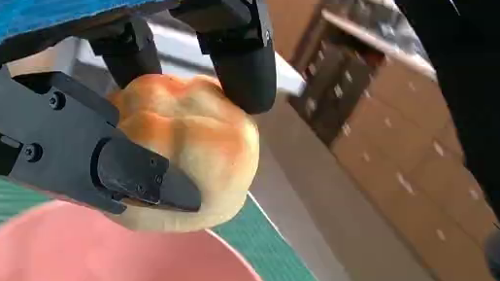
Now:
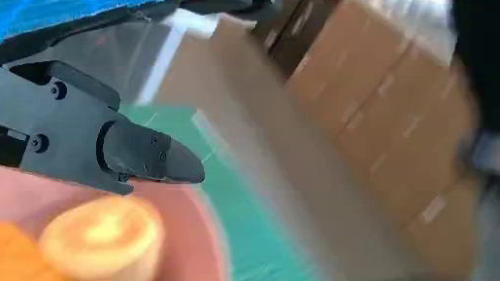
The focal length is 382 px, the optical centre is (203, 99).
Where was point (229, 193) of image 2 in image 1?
[287, 273]
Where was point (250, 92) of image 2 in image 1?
[294, 159]
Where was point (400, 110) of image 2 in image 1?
[460, 172]
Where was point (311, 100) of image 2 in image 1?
[360, 165]
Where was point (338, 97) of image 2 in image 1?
[389, 161]
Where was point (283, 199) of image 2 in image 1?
[339, 275]
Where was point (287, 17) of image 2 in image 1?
[326, 81]
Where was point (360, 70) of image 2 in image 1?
[410, 131]
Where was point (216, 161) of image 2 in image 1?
[271, 238]
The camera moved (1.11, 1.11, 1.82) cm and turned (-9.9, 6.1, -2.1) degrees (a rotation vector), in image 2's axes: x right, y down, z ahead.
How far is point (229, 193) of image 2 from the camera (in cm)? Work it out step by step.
In image 1: (287, 273)
Lens distortion: small
With the camera's turn undone = (287, 273) rotated by (9.9, -6.1, 2.1) degrees = (237, 198)
Parallax in x = 237 - 229 = 8 px, too small to triangulate
Estimated depth ≈ 45.2 cm
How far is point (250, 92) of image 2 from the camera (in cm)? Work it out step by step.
In image 1: (294, 159)
Lens distortion: small
With the camera's turn undone = (294, 159) rotated by (9.9, -6.1, 2.1) degrees = (250, 94)
Parallax in y = 94 - 92 = 2 px, too small to triangulate
Estimated depth ≈ 253.4 cm
